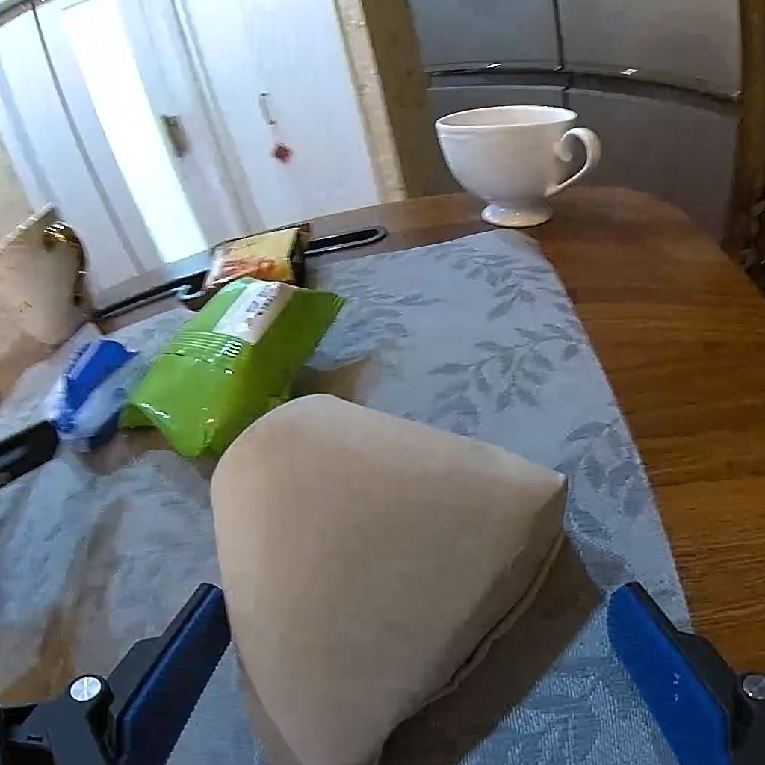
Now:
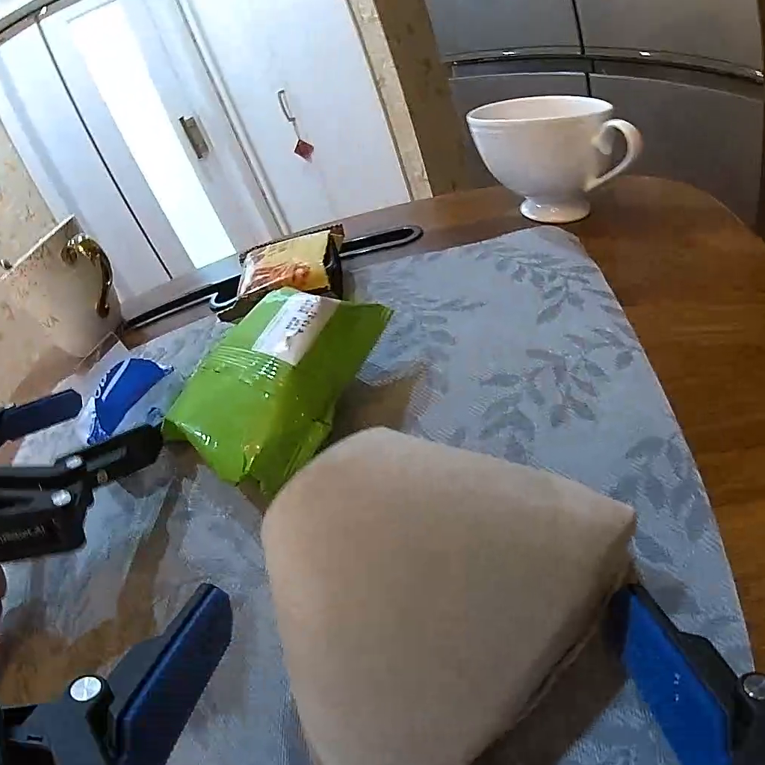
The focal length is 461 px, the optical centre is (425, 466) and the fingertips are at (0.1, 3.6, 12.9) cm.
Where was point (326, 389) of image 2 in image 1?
[283, 369]
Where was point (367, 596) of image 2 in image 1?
[309, 552]
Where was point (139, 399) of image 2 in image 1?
[105, 379]
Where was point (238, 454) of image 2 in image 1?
[198, 430]
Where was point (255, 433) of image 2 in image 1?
[214, 410]
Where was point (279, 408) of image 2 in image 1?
[237, 385]
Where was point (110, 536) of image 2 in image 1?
[70, 515]
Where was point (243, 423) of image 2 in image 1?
[203, 400]
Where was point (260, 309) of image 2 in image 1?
[223, 295]
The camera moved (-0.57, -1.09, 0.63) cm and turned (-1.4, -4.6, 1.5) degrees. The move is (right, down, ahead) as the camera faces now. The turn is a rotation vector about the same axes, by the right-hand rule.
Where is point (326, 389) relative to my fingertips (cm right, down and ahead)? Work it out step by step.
Same point in image 1: (283, 369)
Lens distortion: too large to triangulate
Depth: about 15.5 cm
Right of the camera = (x - centre x) * depth / focal length = (326 - 425) * 15.5 / 461 = -3.3 cm
Down from the camera = (y - centre y) * depth / focal length = (389 - 466) * 15.5 / 461 = -2.6 cm
Offset = (right, down, depth) - fingertips = (-3.3, -2.6, 15.5) - (0.1, 3.6, 12.9) = (-3.4, -6.2, 2.6) cm
Between the fingers? no
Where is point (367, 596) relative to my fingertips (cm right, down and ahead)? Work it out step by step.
Same point in image 1: (309, 552)
Lens distortion: small
Corrected for the turn = (309, 552) rotated by (1.4, 4.6, -1.5) degrees = (350, 542)
Parallax in y = 542 - 596 = -54 px
Pixels from centre = 542 - 466 = 76 px
Depth = (focal length * move down - pixels from centre * move ahead) / parallax = (461 * (-1.09) - 76 * 0.63) / (-54) = (-502.49 - 47.88) / (-54) = -550.37 / (-54) = 10.2 cm
Right of the camera = (x - centre x) * depth / focal length = (367 - 425) * 10.2 / 461 = -1.3 cm
Down from the camera = (y - centre y) * depth / focal length = (596 - 466) * 10.2 / 461 = 2.9 cm
Offset = (right, down, depth) - fingertips = (-1.3, 2.9, 10.2) - (0.1, 3.6, 12.9) = (-1.4, -0.7, -2.7) cm
Between the fingers? maybe
